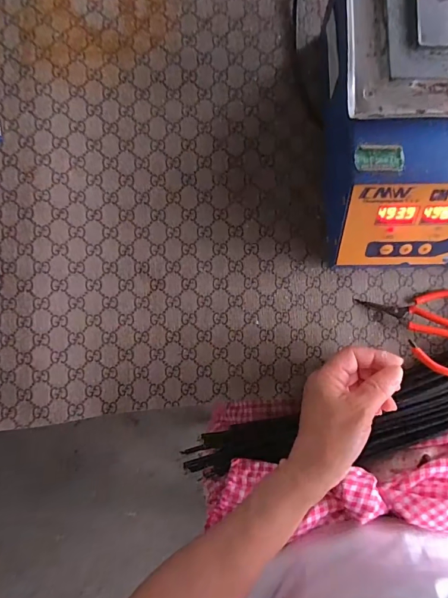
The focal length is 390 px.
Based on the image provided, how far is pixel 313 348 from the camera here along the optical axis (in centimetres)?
36.1

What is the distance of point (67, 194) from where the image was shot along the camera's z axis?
0.38 metres

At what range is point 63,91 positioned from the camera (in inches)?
14.93

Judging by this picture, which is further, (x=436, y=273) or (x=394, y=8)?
(x=436, y=273)

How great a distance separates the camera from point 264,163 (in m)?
0.37

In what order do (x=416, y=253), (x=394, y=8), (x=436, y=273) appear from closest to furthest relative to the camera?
(x=394, y=8)
(x=416, y=253)
(x=436, y=273)

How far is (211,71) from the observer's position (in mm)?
375

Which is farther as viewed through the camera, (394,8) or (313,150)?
(313,150)

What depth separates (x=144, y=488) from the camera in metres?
1.28

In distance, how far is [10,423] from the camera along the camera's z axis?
0.37 meters

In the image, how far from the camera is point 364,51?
0.879ft

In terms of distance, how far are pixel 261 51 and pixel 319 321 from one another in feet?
0.85

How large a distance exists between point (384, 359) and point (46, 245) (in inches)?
12.58

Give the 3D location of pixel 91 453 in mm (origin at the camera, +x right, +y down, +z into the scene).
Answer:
(-406, 482, 1230)

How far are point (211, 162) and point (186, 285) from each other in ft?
0.39

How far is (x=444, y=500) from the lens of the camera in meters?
0.32

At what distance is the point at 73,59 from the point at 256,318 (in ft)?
0.96

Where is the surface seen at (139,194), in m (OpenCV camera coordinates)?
(-0.078, -0.098, 0.380)

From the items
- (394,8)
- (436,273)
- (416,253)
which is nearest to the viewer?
(394,8)

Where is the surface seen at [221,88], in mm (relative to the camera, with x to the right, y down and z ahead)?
(-1, -197, 374)

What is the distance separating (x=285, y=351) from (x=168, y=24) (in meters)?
0.33

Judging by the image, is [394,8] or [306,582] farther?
[306,582]

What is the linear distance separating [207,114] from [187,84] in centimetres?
3.3
